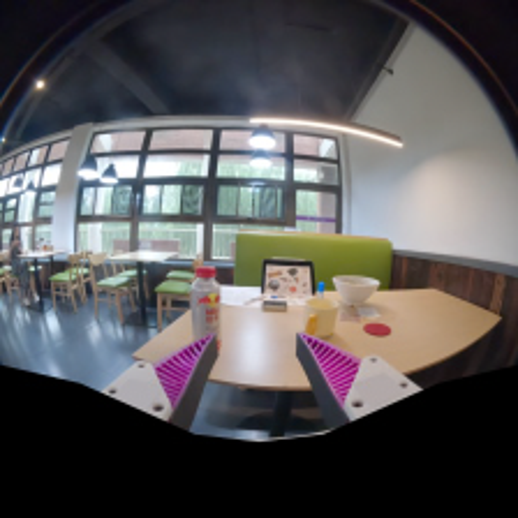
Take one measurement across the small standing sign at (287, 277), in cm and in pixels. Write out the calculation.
True size ~ 24.3 cm
Edge pixels: (262, 277), (313, 277)
Apparent size = 313 - 262 = 51 px
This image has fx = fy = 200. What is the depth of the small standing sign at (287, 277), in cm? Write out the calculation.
Depth = focal length * true size / apparent size = 200 * 24.3 / 51 = 95.3 cm
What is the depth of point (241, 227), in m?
3.267
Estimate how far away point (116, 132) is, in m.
2.562
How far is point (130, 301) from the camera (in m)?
2.512
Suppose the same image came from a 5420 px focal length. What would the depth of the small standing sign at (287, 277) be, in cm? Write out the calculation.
Depth = focal length * true size / apparent size = 5420 * 24.3 / 51 = 2582.5 cm
